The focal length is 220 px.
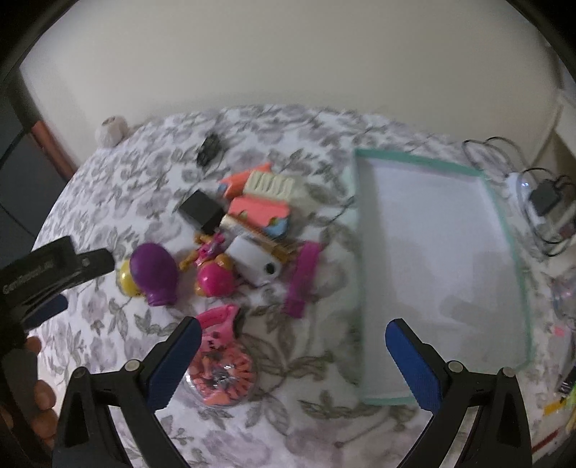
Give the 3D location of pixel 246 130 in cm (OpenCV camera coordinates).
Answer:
(-8.1, -21.9, 34.2)

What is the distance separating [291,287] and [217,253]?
79mm

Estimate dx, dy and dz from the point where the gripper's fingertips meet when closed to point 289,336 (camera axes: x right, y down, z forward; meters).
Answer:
(-0.004, 0.036, 0.055)

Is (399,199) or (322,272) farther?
(399,199)

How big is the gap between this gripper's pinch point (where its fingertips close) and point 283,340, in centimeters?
6.8

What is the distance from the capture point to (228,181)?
0.806ft

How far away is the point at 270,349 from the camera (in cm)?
18.0

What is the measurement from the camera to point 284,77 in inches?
13.62

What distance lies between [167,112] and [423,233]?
67.2 centimetres

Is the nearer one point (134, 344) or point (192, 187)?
point (134, 344)

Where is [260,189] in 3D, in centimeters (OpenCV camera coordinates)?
(-3.0, -6.1, 20.5)

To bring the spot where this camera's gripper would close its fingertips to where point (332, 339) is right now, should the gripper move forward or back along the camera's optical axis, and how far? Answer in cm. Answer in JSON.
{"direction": "forward", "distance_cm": 5.1}

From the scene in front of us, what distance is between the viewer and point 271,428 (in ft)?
0.477

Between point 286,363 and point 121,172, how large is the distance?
1.577 feet

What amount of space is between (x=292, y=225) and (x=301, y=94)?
32.8 cm

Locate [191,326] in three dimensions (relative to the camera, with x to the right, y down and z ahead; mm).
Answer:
(-48, 35, 94)

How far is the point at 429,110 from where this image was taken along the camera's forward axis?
0.314 meters

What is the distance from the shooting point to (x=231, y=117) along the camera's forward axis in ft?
1.235

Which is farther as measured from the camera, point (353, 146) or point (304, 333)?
point (353, 146)

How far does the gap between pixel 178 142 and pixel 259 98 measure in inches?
7.81

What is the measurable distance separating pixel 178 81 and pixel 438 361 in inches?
26.33

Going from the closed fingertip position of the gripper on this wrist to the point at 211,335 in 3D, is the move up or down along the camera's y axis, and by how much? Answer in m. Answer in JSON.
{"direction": "down", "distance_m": 0.029}

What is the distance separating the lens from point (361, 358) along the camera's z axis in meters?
0.169

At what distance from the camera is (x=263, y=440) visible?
140 mm

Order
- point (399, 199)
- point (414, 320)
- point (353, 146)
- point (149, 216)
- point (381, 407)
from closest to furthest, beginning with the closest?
point (381, 407)
point (414, 320)
point (399, 199)
point (149, 216)
point (353, 146)

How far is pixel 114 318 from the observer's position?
7.87 inches

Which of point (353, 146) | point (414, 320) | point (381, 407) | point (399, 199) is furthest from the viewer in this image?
point (353, 146)
